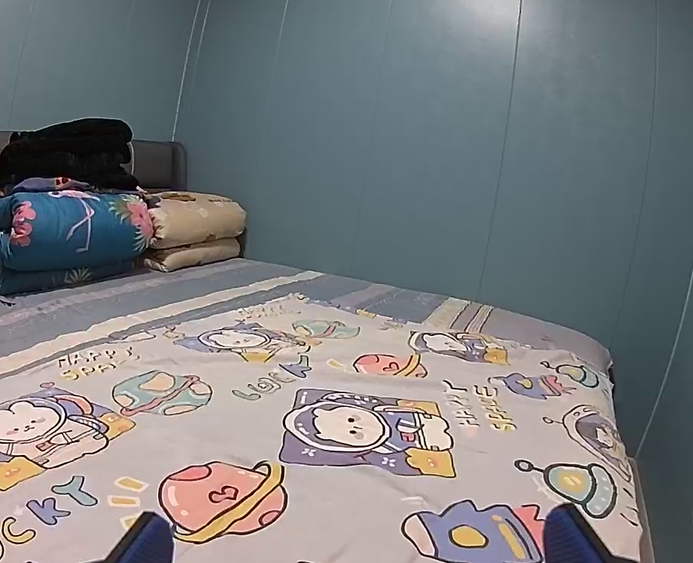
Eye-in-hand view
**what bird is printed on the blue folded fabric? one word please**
flamingo

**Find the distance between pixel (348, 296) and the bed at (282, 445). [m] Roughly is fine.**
1.1

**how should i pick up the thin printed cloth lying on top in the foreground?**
pinch it gently by an edge or corner and lift slowly so it doesn't drag the layer underneath.

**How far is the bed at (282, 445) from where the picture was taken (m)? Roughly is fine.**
0.6

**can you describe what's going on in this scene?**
there's a bed against teal paneled walls, with a space-themed cartoon sheet spread over a striped one. folded bedding and some dark fabric are stacked in the far left corner. two gripper tips poke in at the bottom edge.

